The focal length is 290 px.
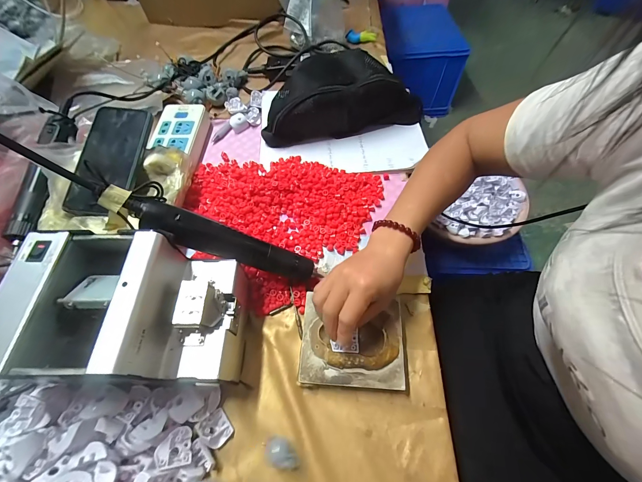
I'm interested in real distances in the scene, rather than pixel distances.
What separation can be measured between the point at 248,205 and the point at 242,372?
0.761ft

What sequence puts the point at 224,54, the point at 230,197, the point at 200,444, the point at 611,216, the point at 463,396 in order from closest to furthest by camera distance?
the point at 611,216, the point at 200,444, the point at 463,396, the point at 230,197, the point at 224,54

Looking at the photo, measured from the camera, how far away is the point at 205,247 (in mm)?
322

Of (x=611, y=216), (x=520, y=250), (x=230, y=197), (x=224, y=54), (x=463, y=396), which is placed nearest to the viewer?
(x=611, y=216)

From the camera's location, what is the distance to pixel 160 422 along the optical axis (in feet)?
0.929

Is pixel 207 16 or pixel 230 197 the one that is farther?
pixel 207 16

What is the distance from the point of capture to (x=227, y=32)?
855 millimetres

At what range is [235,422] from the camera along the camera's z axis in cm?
31.6

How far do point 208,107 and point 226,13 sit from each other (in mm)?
516

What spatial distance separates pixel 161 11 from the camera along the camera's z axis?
92.7 centimetres

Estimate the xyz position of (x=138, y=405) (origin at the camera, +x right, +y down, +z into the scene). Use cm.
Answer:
(-18.9, 17.0, 29.6)

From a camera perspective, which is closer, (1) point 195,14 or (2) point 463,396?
(2) point 463,396

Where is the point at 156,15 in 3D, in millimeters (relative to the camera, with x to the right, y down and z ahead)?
(-539, -738, 935)

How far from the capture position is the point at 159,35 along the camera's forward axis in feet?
2.750

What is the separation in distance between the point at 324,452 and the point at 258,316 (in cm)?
16.5

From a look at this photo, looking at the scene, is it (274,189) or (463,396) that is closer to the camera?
(463,396)

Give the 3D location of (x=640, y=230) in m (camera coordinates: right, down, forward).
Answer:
(0.218, -0.007, 0.196)

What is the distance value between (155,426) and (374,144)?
50.6 cm

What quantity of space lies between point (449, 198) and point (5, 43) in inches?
48.73

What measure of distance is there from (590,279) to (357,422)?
257 mm

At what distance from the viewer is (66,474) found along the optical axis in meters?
0.252

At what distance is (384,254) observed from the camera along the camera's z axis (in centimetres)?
31.5

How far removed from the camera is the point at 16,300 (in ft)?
0.805
